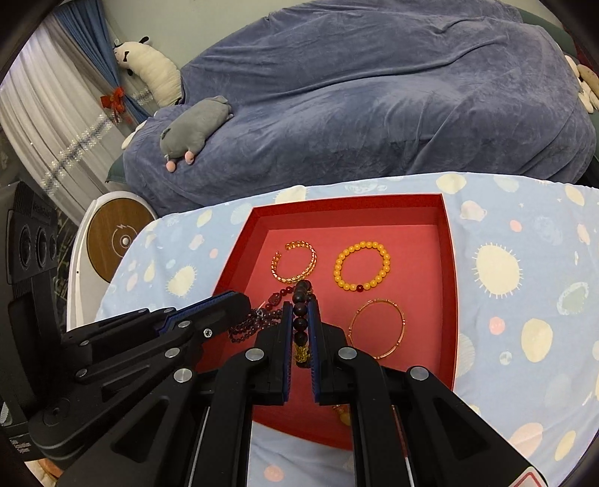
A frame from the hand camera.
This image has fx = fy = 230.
> What is the distance between the camera and the spot at (122,164) in cm?
93.4
> Is the spot at (457,159) nearer the camera than the spot at (366,389), or is it the reverse?
spot at (366,389)
> How far into the scene is the spot at (163,185), counting from the camera in cm?
95.9
> Depth-wise, which is further back, the spot at (476,149) or the spot at (415,382)?
spot at (476,149)
> Next, the distance between the spot at (457,159) and the spot at (128,111). Answer in cm.
184.4
> distance from the spot at (415,382) to the spot at (163,185) in cm?
120.4
